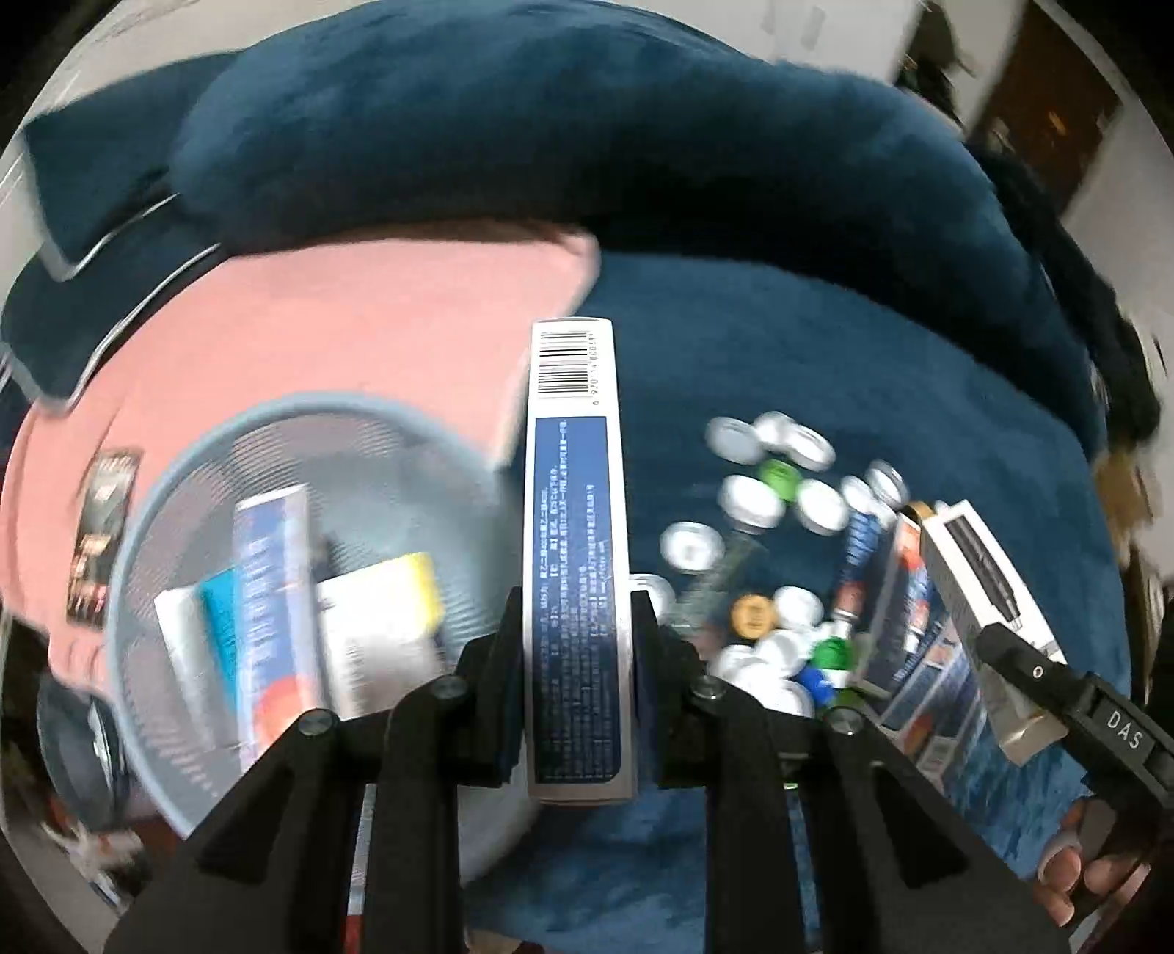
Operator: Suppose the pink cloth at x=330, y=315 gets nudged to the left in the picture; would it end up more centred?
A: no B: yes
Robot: A
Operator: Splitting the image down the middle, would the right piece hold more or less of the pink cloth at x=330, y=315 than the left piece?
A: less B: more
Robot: A
